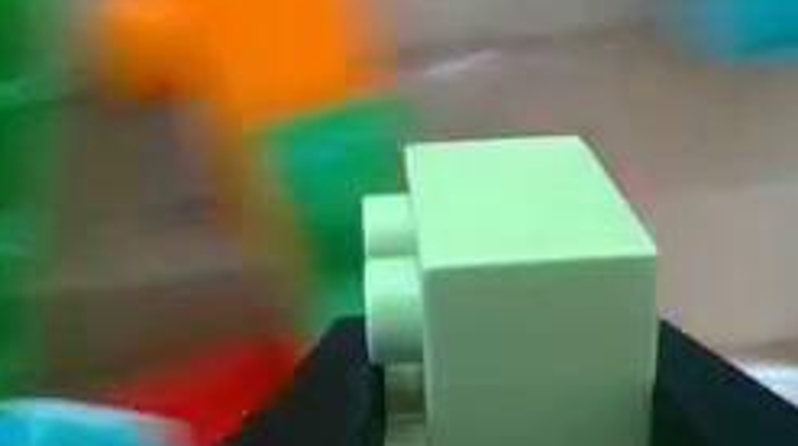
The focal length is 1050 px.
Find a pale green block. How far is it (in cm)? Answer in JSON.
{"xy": [518, 344], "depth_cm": 8.6}
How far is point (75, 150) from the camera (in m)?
0.259
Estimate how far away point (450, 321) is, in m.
0.085
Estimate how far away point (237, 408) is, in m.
0.223
